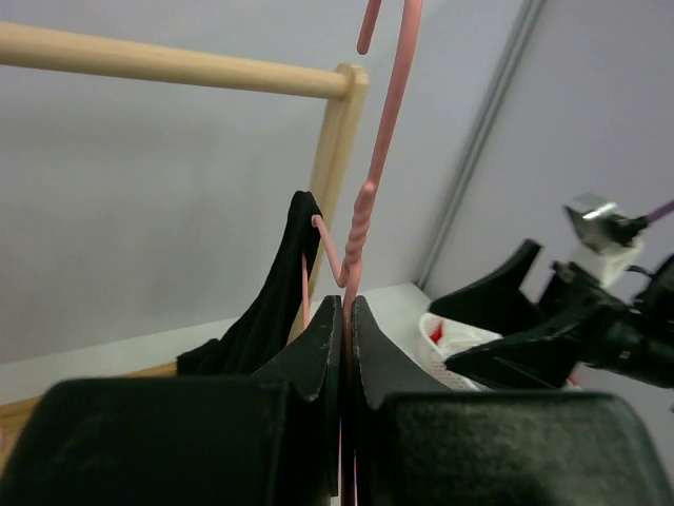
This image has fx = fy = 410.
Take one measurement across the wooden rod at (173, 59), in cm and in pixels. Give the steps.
True size ~ 2.6 cm
Endpoints: (171, 81), (175, 48)
Size in the image = sqrt((175 - 171)**2 + (81 - 48)**2) = 33 px
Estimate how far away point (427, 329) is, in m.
0.95
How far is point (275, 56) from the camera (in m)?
0.64
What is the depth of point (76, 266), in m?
0.66
